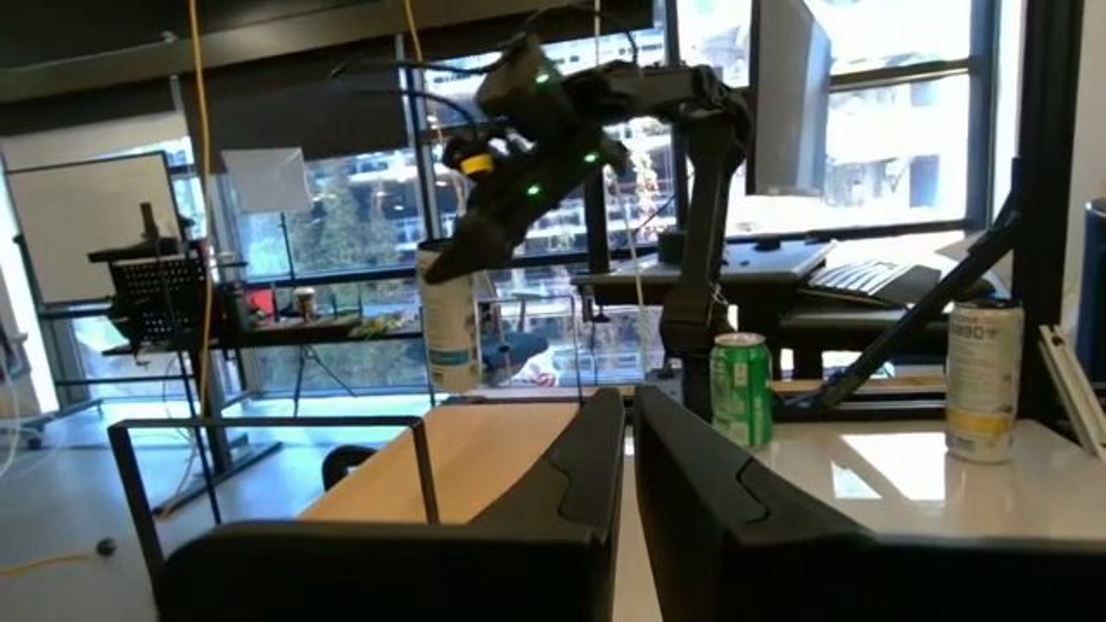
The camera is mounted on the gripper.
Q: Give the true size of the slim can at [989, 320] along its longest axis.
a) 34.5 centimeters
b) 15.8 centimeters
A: b
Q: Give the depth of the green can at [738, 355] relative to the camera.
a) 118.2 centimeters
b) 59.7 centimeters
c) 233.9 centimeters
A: b
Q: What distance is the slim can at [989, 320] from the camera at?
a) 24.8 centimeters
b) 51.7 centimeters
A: b
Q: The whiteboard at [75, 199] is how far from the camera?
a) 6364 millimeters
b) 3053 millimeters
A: b
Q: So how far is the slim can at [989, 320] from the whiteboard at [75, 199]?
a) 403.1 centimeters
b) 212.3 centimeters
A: a
